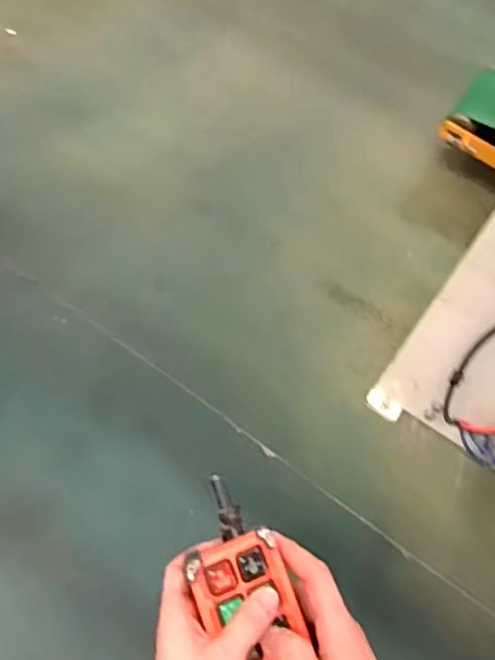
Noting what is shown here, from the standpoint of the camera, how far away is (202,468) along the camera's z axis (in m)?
1.63

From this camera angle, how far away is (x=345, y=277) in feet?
6.74

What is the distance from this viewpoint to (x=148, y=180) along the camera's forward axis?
2.10 metres

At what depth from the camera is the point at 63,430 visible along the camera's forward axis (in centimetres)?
155.5

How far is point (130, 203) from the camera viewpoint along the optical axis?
206.4 centimetres

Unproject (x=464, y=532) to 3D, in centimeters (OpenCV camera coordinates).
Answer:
(59.4, 53.9, 170.4)

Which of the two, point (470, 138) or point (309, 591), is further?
point (470, 138)

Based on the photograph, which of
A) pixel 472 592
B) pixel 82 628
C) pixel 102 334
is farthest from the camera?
pixel 102 334

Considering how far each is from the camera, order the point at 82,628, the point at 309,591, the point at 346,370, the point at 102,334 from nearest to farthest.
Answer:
the point at 309,591, the point at 82,628, the point at 102,334, the point at 346,370

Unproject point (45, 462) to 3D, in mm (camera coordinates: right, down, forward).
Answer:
(-518, 323, 1513)

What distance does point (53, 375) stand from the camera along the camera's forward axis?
1628mm

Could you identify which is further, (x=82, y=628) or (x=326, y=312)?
(x=326, y=312)

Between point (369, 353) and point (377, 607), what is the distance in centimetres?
71.1

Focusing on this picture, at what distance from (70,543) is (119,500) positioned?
5.85 inches

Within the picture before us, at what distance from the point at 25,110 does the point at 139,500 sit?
1649mm

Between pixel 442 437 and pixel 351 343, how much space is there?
0.39 m

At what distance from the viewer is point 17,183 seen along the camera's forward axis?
6.973 feet

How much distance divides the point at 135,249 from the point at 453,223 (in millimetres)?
1156

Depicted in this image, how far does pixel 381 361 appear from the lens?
6.226 ft

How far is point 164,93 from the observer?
2183 millimetres

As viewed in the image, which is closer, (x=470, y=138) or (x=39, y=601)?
(x=39, y=601)

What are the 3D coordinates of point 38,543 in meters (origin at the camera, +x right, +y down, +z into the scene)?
(-0.506, 0.497, 1.453)

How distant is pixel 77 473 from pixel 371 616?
0.81 m
